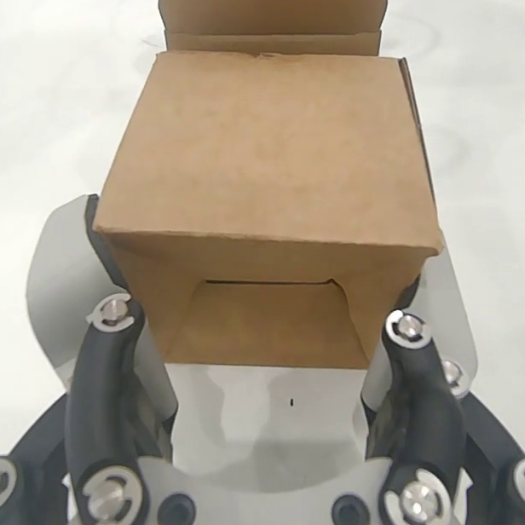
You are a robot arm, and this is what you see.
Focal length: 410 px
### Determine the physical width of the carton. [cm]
8.0 cm

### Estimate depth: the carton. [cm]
10.4 cm

